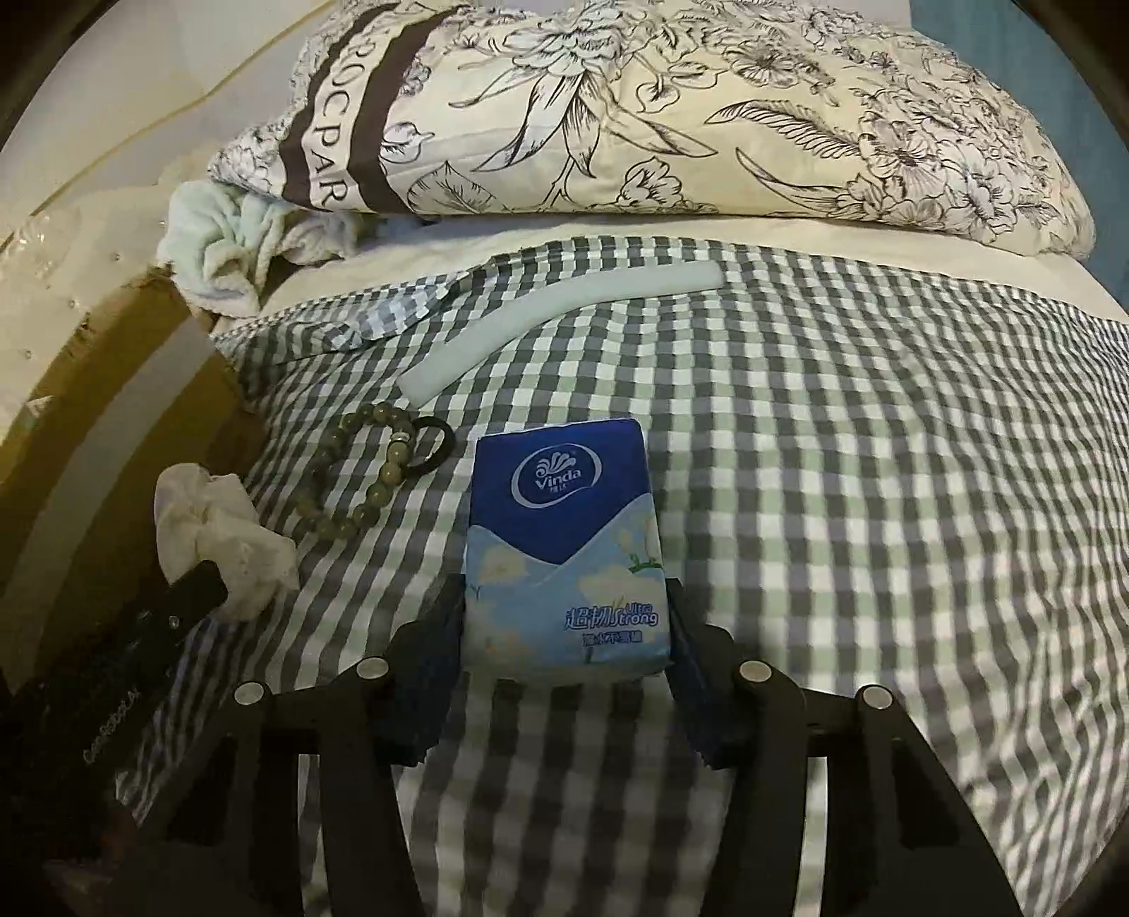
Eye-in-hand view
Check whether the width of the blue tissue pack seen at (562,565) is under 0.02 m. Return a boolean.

false

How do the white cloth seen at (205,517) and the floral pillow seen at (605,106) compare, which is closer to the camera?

Closer: the white cloth

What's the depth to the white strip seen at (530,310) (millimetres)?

243 mm, roughly.

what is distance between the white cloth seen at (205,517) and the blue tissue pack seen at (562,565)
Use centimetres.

I'd say 16.0 cm.

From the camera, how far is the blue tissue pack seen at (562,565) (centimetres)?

The depth is 10.4 cm.

